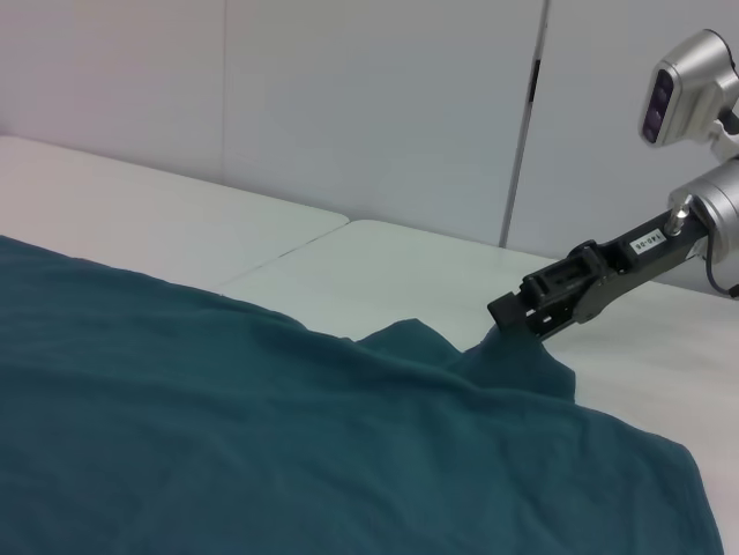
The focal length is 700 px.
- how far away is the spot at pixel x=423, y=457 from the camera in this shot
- ~40.6 centimeters
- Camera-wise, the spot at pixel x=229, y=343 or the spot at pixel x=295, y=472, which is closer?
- the spot at pixel x=295, y=472
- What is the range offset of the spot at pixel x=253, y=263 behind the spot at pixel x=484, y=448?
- ~26.4 centimeters
